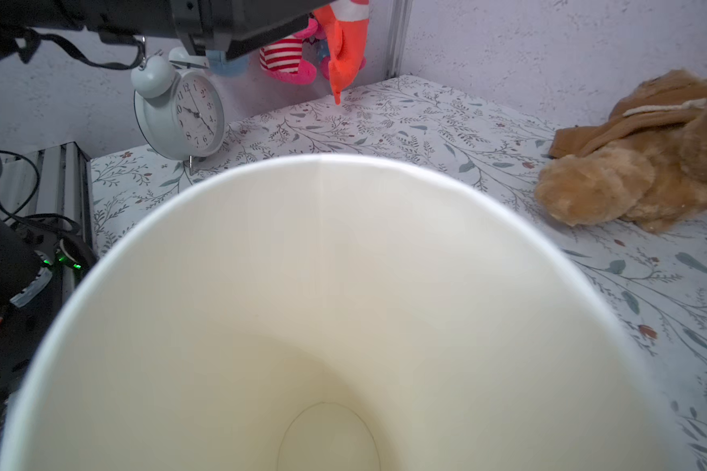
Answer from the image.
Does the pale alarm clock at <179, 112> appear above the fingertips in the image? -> Yes.
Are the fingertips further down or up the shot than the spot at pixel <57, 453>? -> In the shot, the fingertips appear further up.
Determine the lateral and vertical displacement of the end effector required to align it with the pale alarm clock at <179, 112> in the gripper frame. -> The gripper should go 18.3 centimeters left and 6.5 centimeters up.
